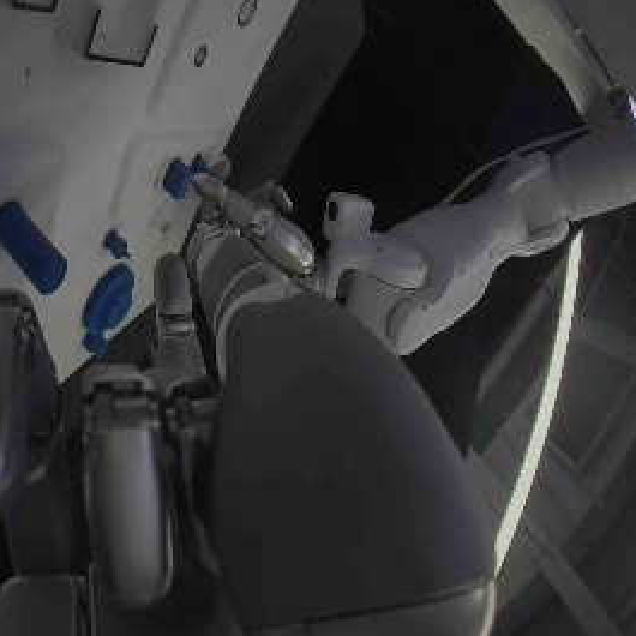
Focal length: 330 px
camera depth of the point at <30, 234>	4 inches
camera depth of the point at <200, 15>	6 inches
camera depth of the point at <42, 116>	4 inches
